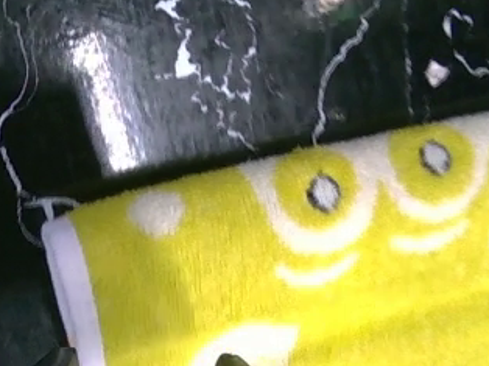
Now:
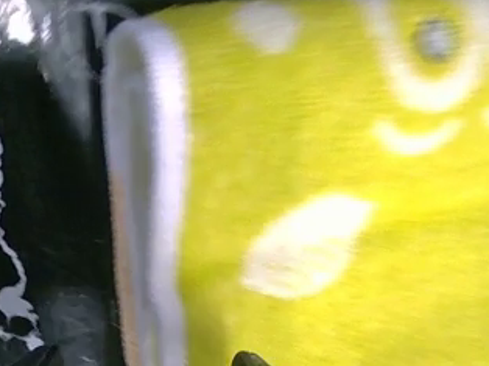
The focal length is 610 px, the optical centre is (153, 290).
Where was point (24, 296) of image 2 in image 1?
out of view
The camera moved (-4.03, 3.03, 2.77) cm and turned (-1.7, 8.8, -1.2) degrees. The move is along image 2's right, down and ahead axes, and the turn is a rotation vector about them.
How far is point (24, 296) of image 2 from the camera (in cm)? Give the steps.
In image 1: out of view, so can't triangulate
Depth by eye ≈ 15.1 cm
